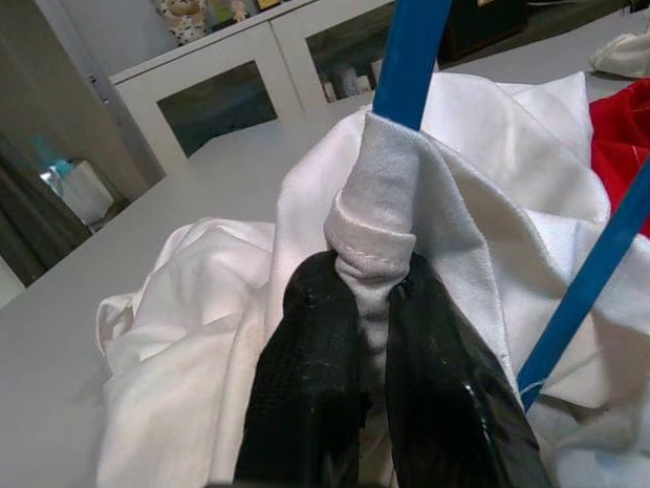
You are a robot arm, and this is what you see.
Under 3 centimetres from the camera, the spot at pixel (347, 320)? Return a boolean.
false
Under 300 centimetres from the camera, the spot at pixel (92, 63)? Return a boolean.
true
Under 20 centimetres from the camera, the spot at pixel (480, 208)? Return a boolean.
true
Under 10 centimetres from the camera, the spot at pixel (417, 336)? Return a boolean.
true
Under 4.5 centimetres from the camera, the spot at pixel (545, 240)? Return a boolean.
false
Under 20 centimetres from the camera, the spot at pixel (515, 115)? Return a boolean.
true
